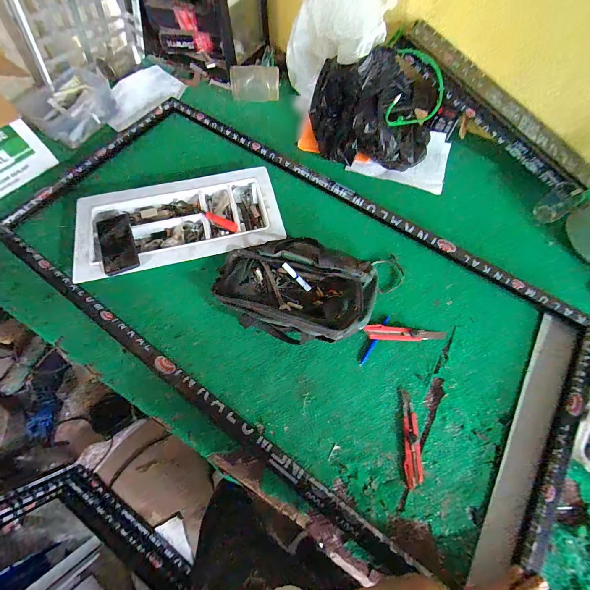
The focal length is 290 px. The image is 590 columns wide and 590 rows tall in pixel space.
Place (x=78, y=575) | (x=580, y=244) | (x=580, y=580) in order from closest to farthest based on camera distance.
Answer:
(x=580, y=580) < (x=580, y=244) < (x=78, y=575)

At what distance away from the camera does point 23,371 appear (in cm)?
122.5

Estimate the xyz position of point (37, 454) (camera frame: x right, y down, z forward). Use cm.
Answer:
(-93.8, 57.9, 109.8)

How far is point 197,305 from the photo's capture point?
0.720 metres

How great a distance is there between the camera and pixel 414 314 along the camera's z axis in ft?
2.286

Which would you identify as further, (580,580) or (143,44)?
(143,44)

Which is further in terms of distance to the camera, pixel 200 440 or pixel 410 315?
pixel 410 315

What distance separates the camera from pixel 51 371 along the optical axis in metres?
1.258

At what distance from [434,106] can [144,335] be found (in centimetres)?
100.0

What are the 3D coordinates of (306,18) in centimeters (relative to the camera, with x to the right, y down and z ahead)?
(3.4, -78.4, 82.1)

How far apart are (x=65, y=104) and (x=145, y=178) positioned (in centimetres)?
34.6

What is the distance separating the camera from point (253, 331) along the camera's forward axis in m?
0.685

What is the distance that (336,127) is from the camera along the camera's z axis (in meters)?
0.843

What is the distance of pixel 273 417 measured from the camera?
614 mm

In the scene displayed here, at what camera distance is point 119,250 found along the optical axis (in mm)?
710

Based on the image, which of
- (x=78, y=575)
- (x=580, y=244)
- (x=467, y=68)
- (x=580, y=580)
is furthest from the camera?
(x=78, y=575)

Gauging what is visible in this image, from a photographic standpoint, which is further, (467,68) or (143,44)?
(143,44)

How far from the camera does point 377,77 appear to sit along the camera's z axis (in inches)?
28.35

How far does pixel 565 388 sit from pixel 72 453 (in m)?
1.529

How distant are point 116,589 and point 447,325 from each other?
1358 millimetres

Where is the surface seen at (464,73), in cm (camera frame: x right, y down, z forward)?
(46.9, -61.2, 79.2)

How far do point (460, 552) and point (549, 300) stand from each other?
1.794 feet

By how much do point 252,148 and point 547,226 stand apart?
35.13 inches
